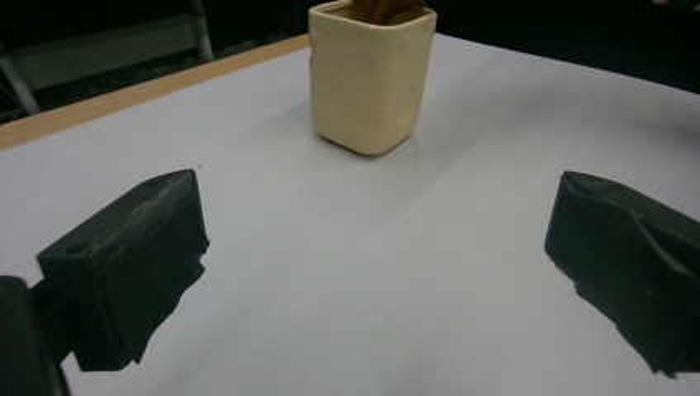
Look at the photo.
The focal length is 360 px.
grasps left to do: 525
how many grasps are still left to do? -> 525 grasps
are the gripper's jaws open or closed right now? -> the gripper is open, with a wide gap between its jaws.
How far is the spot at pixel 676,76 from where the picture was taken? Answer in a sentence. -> The distance between the lens and the spot at pixel 676,76 is 19.7 in.
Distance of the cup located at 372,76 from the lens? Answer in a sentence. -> The cup located at 372,76 lies at roughly 10.5 in from the camera.
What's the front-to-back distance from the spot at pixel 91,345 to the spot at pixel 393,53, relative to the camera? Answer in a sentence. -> Subtracting the depth of the spot at pixel 91,345 from that of the spot at pixel 393,53 gives 7.8 in.
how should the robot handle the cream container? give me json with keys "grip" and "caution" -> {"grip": "hold it gently by its outer sides", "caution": "keep it upright so what's inside doesn't fall out"}
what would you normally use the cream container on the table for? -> holding small items or a drink
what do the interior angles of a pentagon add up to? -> the interior angles of a pentagon add up to 540 degrees.
